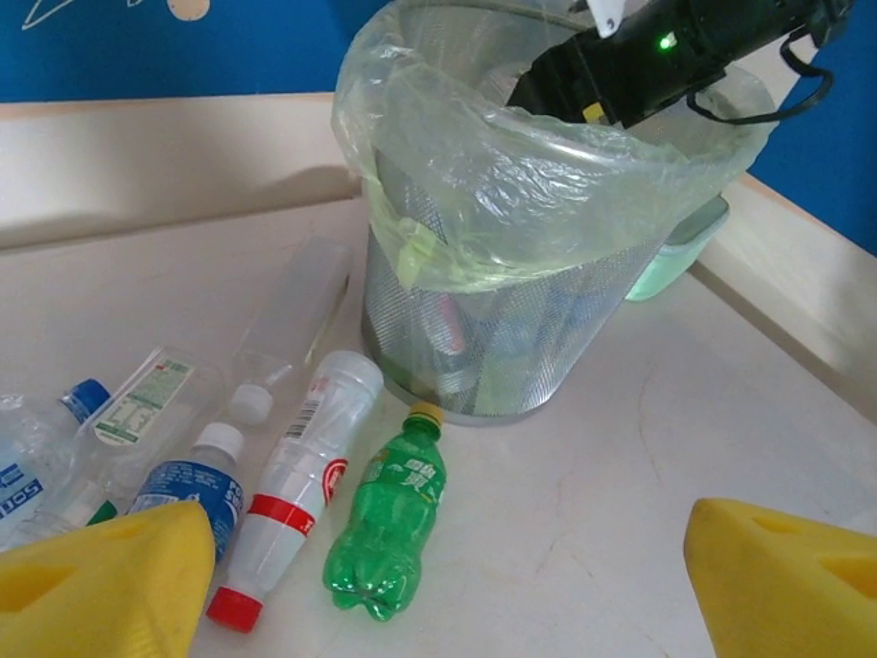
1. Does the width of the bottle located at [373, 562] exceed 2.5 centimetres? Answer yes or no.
Yes
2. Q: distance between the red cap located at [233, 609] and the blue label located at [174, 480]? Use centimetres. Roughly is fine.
9 centimetres
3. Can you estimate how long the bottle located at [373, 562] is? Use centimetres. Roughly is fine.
16 centimetres
